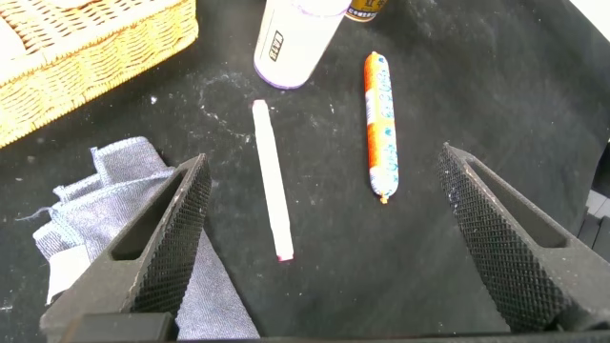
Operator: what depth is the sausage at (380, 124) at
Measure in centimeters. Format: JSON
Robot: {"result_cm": 31.8}
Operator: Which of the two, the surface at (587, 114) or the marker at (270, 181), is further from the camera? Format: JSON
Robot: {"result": "surface at (587, 114)"}
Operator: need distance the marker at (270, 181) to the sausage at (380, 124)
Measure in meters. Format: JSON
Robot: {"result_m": 0.130}
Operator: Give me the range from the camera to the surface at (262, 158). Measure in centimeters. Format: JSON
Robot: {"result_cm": 28.9}
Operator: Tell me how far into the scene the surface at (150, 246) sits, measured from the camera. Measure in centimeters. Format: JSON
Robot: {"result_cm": 7.5}
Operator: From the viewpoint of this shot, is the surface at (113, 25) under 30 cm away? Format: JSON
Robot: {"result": true}
